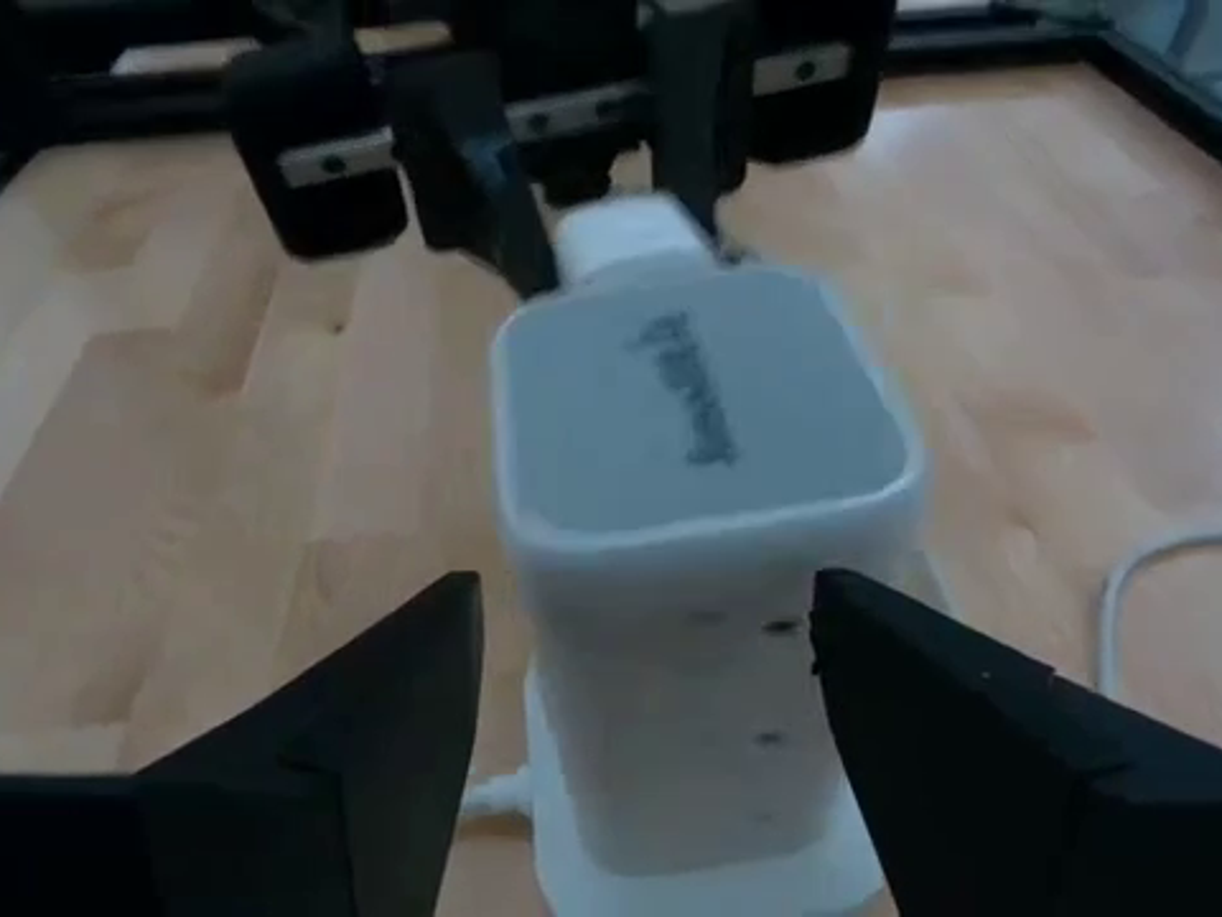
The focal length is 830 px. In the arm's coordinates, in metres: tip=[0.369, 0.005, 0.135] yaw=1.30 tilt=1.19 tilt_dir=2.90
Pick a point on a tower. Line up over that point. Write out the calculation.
Tower: pixel (711, 485)
Where the gripper would land: (641, 600)
Offset right in the image ~ 0.011 m
Offset up in the image ~ 0.012 m
Image right, in the arm's axes = (cos(yaw), sin(yaw)) = (cos(1.30), sin(1.30)) = (0.267, 0.964)
Image up, in the arm's axes = (-sin(yaw), cos(yaw)) = (-0.964, 0.267)
Move = offset right * image right + offset up * image up = 0.011 * (0.267, 0.964) + 0.012 * (-0.964, 0.267) = (-0.009, 0.014) m
New position = tip + move = (0.369, 0.005) + (-0.009, 0.014) = (0.360, 0.019) m
Length of the move = sqrt((-0.009)**2 + 0.014**2) = 0.017 m
Lined up to begin with (within 0.02 m)? 0.017 < 0.02, so yes
